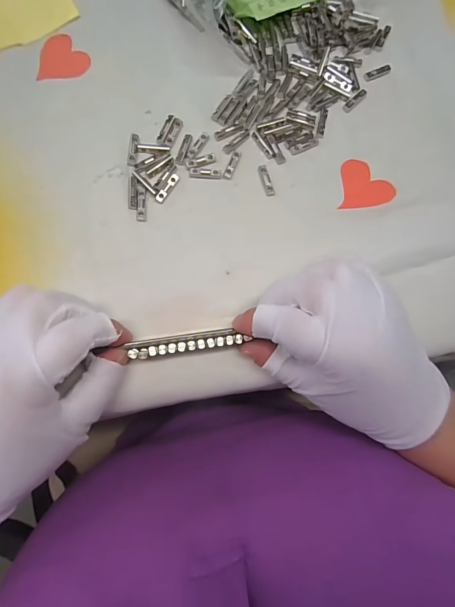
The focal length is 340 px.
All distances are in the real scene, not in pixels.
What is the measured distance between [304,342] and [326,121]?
18.6 cm

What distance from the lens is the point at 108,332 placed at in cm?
19.6

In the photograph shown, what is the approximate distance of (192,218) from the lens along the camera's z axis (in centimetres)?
24.3

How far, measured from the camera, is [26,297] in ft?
0.609

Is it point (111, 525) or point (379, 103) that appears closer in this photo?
point (111, 525)

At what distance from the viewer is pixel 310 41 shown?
0.266 meters

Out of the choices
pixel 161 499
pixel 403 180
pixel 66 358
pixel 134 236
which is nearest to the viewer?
pixel 66 358

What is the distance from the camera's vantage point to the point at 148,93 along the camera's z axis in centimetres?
24.8

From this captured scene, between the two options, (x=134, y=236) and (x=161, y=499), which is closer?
(x=161, y=499)

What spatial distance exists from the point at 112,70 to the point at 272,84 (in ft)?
0.404

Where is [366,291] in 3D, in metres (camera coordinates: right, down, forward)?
(0.078, -0.007, 0.192)

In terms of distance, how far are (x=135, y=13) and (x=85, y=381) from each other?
275 mm

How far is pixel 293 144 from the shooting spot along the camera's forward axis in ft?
0.839

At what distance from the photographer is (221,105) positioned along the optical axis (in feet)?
0.832

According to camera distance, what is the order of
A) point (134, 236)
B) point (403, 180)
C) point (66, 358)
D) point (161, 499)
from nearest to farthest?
point (66, 358) < point (161, 499) < point (134, 236) < point (403, 180)

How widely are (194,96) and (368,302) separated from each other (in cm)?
20.0

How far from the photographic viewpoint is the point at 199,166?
0.803 feet

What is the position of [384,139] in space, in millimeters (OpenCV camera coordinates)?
(126, -132, 268)

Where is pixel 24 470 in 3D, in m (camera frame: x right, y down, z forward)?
(-0.102, 0.083, 0.173)

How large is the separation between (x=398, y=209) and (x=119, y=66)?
9.35 inches

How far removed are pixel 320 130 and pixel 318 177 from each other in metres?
0.040

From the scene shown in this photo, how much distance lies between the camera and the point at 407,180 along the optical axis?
0.263m

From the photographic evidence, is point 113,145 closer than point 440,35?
Yes
